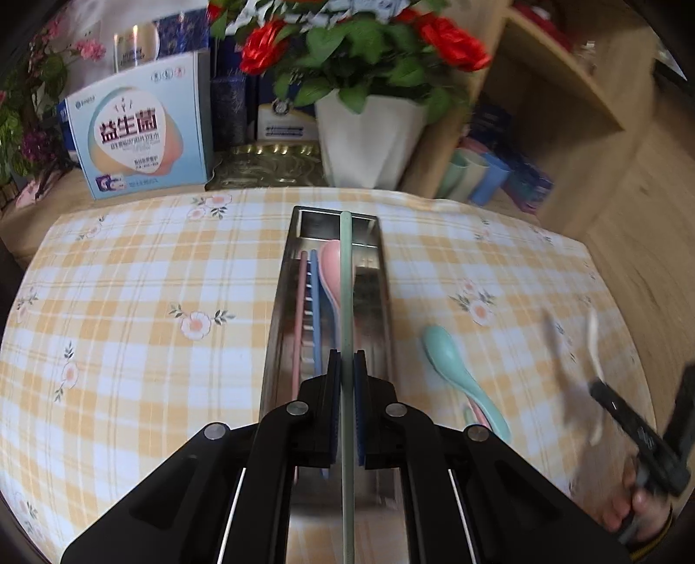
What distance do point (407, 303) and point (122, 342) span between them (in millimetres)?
299

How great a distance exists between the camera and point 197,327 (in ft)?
0.718

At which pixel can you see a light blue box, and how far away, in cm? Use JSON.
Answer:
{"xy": [143, 139], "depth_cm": 28.7}

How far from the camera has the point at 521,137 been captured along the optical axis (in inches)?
21.95

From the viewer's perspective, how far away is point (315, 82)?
23.2 centimetres

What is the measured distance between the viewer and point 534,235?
0.451 m

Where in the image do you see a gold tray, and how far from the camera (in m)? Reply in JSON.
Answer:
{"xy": [269, 169], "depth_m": 0.440}

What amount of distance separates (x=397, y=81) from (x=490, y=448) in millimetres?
282

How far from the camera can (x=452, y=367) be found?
0.228 m

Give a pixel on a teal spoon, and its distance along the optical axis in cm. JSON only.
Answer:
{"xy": [456, 369], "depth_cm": 22.7}

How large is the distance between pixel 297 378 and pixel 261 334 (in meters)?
0.053

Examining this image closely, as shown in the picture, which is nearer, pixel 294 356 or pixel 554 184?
pixel 294 356

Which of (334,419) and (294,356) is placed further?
(294,356)

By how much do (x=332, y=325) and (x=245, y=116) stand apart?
1.520 feet

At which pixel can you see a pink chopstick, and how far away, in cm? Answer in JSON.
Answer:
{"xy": [301, 300], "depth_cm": 25.2}

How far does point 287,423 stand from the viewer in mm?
71

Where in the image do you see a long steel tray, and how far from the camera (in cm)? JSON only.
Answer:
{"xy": [372, 304], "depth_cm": 25.1}

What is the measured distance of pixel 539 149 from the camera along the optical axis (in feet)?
1.662

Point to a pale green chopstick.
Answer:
(346, 282)

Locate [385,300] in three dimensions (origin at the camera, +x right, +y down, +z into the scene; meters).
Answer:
(0.033, 0.010, 0.226)

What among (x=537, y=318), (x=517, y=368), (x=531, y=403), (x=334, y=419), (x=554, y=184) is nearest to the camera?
(x=334, y=419)

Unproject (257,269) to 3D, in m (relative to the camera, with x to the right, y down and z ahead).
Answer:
(-0.093, -0.020, 0.271)

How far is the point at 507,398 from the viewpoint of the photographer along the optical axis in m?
0.228
